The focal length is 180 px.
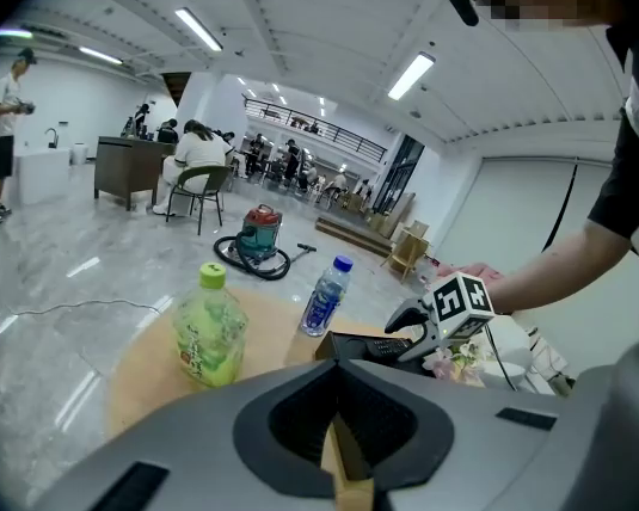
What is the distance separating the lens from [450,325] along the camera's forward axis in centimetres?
20.3

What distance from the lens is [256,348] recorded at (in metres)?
0.341

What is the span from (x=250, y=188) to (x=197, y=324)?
13.712ft

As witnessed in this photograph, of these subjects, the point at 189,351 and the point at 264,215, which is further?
the point at 264,215

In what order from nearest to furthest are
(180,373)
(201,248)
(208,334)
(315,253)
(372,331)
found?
(208,334) < (180,373) < (372,331) < (201,248) < (315,253)

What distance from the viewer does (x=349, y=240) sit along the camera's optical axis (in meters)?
3.513

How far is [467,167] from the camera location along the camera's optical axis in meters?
2.467

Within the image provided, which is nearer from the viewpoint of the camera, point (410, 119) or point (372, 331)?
point (372, 331)

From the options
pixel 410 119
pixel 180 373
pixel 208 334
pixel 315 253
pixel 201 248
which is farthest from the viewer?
pixel 410 119

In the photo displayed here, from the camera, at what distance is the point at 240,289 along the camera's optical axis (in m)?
0.490

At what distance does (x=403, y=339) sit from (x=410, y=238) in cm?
243.1

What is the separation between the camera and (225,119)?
4.074 metres

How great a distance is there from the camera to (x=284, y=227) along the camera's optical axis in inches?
110.18

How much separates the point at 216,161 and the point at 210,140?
20.2cm

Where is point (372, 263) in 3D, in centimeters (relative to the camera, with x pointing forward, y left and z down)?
(281.9, -84.2, 12.0)

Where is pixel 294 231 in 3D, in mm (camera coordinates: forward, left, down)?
(2815, 392, -383)

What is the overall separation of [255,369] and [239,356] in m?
0.078

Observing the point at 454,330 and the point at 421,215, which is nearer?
the point at 454,330

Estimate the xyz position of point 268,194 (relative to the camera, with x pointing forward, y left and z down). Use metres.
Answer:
(3.832, 1.121, -1.346)

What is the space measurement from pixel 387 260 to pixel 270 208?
219.4 cm

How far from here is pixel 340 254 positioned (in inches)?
102.98

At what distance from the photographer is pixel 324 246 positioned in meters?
2.674

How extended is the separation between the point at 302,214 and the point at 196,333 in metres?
3.885
